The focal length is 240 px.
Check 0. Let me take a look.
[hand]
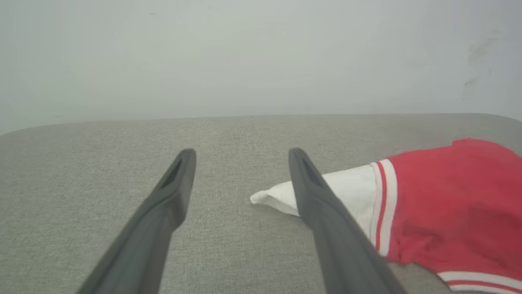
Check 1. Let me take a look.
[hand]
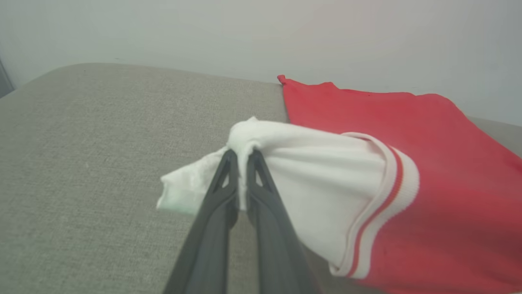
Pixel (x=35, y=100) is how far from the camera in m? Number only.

0.280

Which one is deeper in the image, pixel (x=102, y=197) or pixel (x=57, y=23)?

pixel (x=57, y=23)

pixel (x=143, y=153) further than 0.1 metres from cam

Yes

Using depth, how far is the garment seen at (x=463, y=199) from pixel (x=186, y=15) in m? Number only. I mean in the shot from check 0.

0.529

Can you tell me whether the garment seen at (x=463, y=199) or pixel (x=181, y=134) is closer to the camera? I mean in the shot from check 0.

garment seen at (x=463, y=199)

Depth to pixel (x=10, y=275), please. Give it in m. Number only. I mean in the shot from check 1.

0.137

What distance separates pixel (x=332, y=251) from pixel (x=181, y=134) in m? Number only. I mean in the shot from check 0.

0.339

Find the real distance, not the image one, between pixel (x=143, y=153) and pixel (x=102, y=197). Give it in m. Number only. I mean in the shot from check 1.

0.057

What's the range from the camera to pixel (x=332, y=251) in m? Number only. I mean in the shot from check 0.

0.065

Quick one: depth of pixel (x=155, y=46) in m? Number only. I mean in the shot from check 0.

0.491

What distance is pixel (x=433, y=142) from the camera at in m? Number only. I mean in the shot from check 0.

0.382

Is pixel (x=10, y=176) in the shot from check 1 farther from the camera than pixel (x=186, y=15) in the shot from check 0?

No

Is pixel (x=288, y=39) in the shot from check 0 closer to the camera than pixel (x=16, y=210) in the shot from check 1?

No

